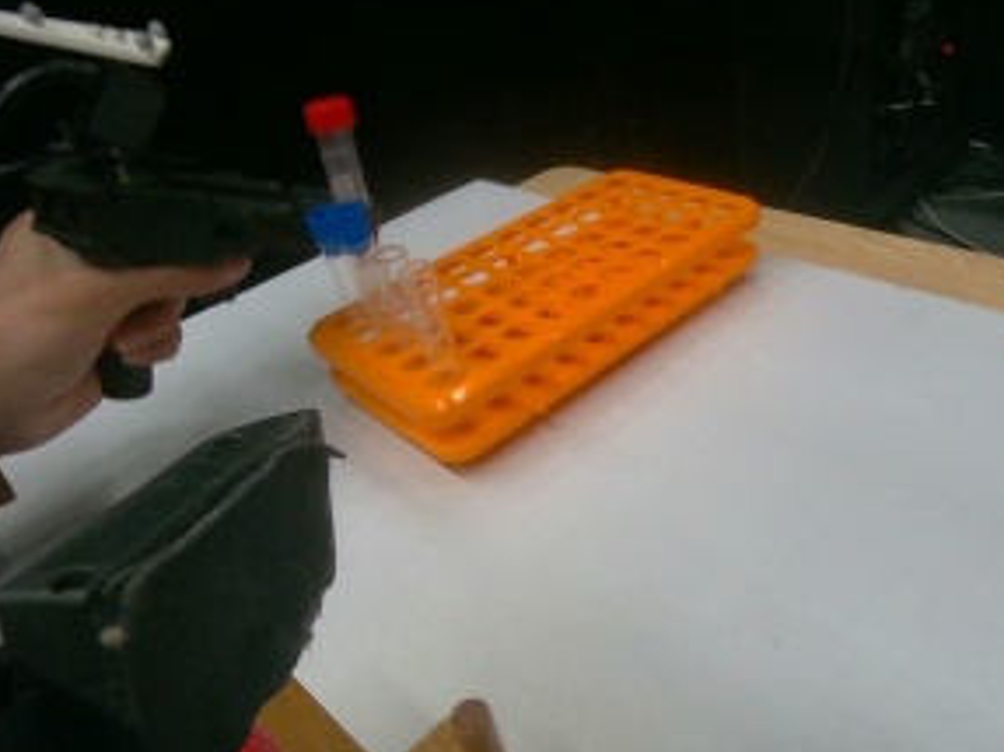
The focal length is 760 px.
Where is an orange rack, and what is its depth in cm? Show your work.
Pixel: (571, 285)
Opposite edges: (361, 407), (753, 206)
Size in pixels = sqrt((753 - 361)**2 + (407 - 206)**2) = 441 px
Real size ~ 24.7 cm
Distance from the camera = focal length * real size / size in pixels = 760 * 24.7 / 441 = 42.6 cm
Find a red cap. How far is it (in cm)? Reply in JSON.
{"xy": [327, 110], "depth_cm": 35.2}
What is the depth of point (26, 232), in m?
0.32
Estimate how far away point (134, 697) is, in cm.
5.7
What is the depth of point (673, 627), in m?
0.28
